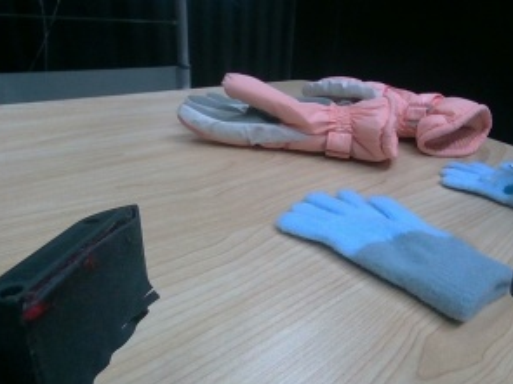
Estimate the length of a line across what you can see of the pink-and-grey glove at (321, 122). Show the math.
Real size ≈ 19.6 cm
Endpoints: (185, 101), (396, 135)
Size in the image = sqrt((396 - 185)^2 + (135 - 101)^2) = 214 px
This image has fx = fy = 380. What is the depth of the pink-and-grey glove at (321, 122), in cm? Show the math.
Distance from the camera = focal length * real size / size in the image = 380 * 19.6 / 214 = 34.8 cm
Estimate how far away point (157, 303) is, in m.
0.176
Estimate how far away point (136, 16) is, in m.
1.503
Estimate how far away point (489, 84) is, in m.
0.622
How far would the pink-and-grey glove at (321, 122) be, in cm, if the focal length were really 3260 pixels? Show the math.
Distance from the camera = focal length * real size / size in the image = 3260 * 19.6 / 214 = 298.6 cm
